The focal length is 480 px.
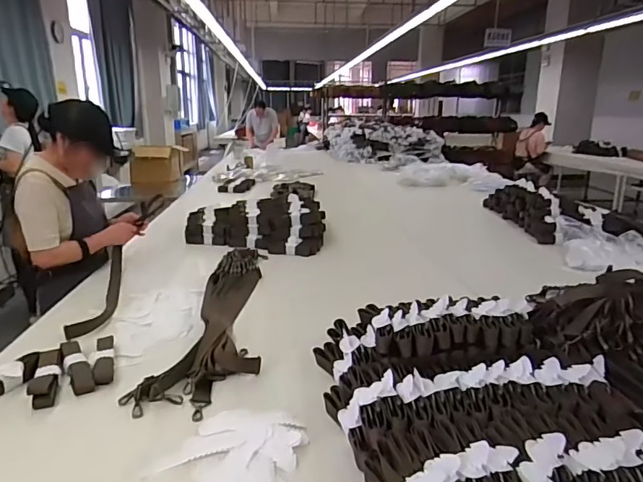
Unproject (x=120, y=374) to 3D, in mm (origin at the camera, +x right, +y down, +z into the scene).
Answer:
(-432, 288, 1032)

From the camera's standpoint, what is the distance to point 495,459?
0.662 metres

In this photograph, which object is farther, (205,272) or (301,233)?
(301,233)

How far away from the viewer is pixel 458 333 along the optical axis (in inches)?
38.88

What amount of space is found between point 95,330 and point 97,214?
2.072ft

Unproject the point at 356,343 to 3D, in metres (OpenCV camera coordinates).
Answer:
(0.074, 0.215, 1.012)

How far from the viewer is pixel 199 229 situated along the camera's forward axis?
210.7 centimetres

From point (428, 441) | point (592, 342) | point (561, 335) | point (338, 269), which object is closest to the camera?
point (428, 441)

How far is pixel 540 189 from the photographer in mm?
2419

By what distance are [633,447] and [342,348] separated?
0.531 meters

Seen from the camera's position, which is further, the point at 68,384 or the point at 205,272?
the point at 205,272

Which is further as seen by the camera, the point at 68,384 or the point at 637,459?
the point at 68,384

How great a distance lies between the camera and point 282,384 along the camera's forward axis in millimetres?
1020

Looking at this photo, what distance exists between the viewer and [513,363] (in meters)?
0.879

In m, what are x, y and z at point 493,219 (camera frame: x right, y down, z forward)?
(0.917, -0.113, 2.558)

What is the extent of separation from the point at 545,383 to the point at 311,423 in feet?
1.397

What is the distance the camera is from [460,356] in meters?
0.982

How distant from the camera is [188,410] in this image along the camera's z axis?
91.9cm

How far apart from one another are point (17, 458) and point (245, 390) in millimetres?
405

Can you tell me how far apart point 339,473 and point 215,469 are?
0.198m

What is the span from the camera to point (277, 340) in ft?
3.970

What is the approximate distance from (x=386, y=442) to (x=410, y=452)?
0.039 meters

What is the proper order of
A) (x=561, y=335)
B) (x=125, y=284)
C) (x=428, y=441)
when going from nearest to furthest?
(x=428, y=441), (x=561, y=335), (x=125, y=284)
